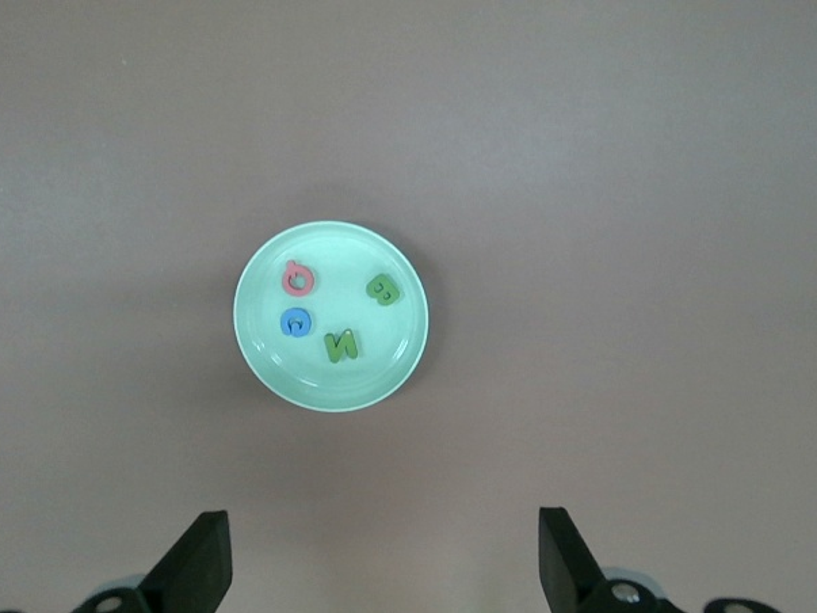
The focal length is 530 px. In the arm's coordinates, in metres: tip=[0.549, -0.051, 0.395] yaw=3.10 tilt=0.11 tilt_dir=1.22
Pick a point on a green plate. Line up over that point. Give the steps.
Green plate: pixel (329, 312)
Where the gripper would land: (416, 303)
Error right in the image ≈ -0.093 m
Error up in the image ≈ -0.011 m
Image right, in the arm's axes = (cos(yaw), sin(yaw)) = (cos(3.10), sin(3.10)) = (-0.999, 0.042)
Image up, in the arm's axes = (-sin(yaw), cos(yaw)) = (-0.042, -0.999)
Move = error right × image right + error up × image up = -0.093 × (-0.999, 0.042) + (-0.011) × (-0.042, -0.999) = (0.093, 0.007) m
New position = tip + move = (0.549, -0.051) + (0.093, 0.007) = (0.642, -0.044) m
Length of the move = √(0.093² + 0.007²) = 0.093 m
Lined up before the move (within 0.02 m)? 0.093 ≥ 0.02, so no
